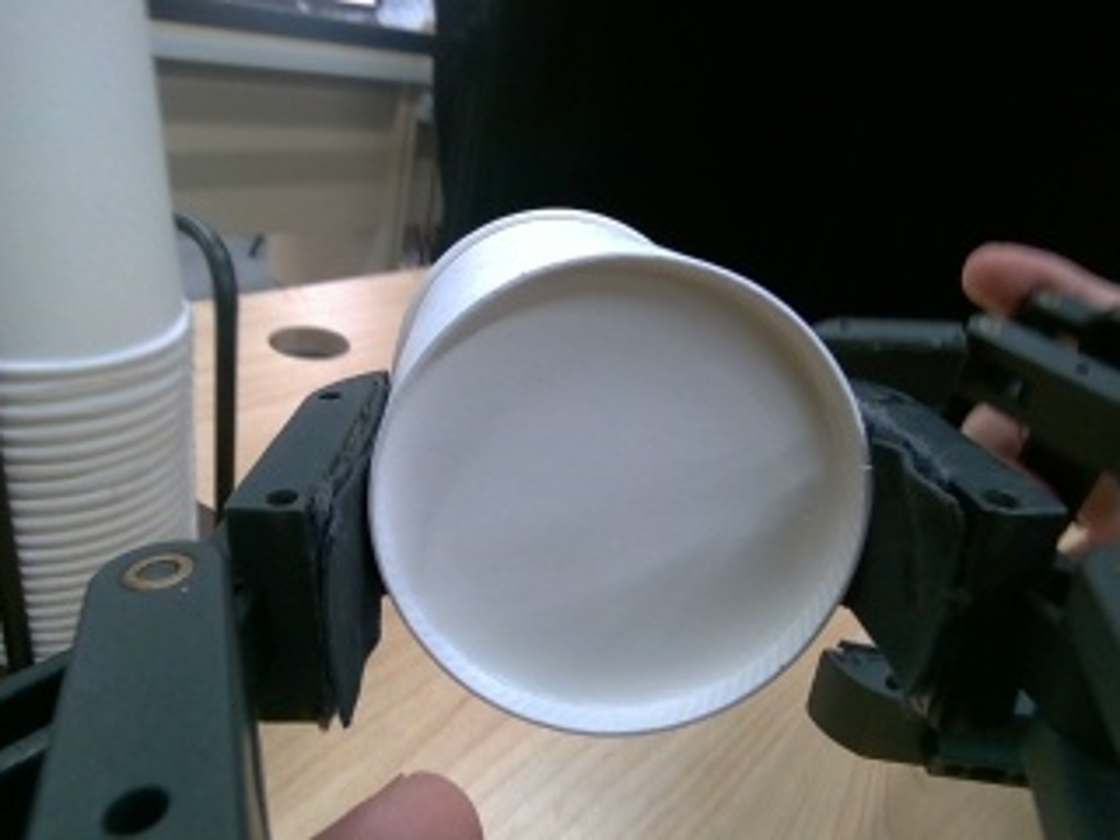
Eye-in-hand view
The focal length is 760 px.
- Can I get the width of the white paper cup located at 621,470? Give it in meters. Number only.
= 0.057
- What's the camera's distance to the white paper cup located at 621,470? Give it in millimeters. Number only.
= 90
